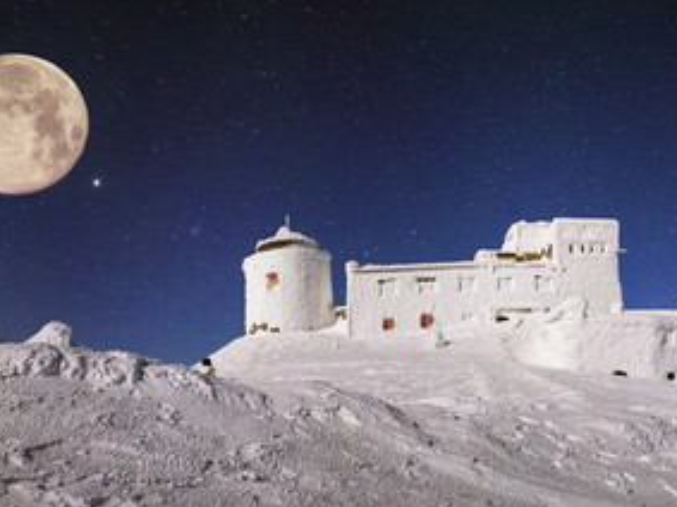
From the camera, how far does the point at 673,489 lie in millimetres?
12047

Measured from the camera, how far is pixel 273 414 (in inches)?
454

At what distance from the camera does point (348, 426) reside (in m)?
11.8

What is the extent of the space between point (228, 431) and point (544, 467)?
5543 mm

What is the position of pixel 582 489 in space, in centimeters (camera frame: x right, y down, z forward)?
(385, 373, 1129)

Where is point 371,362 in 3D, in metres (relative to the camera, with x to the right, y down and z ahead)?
(1.36, 4.46, 29.04)

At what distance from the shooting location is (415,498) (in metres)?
9.39

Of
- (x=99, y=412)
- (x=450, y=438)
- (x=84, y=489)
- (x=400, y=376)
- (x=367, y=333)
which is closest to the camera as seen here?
(x=84, y=489)

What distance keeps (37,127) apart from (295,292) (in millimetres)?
23111

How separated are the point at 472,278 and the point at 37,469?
33.6 meters

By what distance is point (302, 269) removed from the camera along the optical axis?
40.0 meters

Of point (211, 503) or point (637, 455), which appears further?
point (637, 455)

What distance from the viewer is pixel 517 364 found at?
2642 centimetres

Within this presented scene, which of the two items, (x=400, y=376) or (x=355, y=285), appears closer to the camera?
(x=400, y=376)

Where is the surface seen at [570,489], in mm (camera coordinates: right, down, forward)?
(3613, 3679, 11140)

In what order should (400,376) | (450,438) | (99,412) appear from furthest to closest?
(400,376), (450,438), (99,412)

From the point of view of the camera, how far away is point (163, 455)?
9189 millimetres

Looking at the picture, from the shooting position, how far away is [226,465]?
9322 mm

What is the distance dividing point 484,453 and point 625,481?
241 centimetres

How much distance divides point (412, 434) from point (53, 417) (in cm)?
578

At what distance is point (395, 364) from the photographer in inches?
1095

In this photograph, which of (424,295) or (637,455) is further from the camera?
(424,295)

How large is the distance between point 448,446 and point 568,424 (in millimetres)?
4764
